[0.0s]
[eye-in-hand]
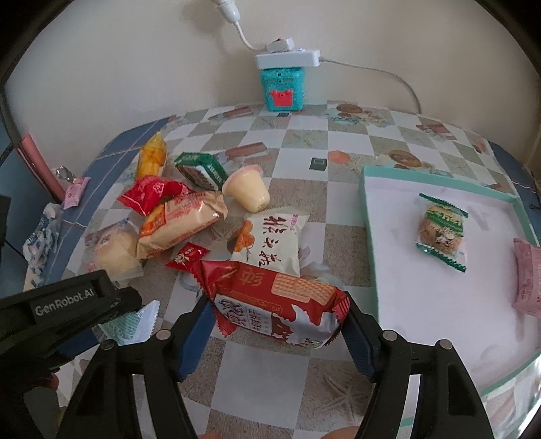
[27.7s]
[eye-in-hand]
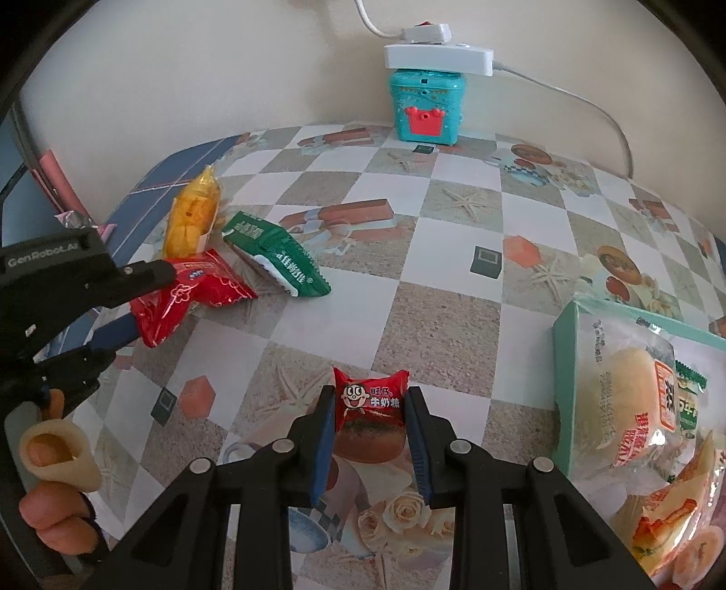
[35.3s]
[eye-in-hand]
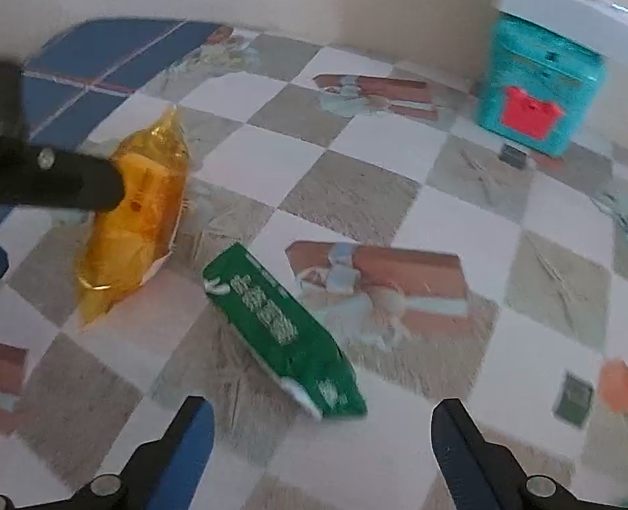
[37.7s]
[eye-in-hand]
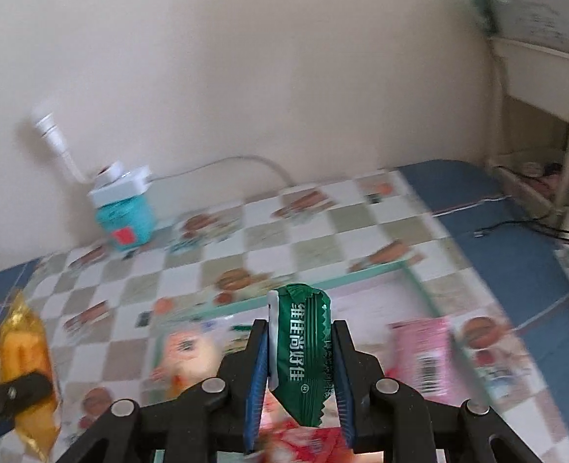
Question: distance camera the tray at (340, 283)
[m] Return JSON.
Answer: {"estimate_m": 0.329}

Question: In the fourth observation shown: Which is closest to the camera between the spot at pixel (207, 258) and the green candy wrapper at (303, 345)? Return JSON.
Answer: {"estimate": "green candy wrapper at (303, 345)"}

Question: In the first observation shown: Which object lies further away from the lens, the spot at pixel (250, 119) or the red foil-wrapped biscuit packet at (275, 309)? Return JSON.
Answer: {"estimate": "spot at pixel (250, 119)"}

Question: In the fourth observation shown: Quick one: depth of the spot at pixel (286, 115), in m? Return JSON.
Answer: {"estimate_m": 0.485}

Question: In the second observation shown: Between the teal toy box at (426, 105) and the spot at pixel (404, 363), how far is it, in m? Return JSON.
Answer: {"estimate_m": 0.263}

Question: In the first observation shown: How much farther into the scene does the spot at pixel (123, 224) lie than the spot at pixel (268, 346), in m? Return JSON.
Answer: {"estimate_m": 0.044}

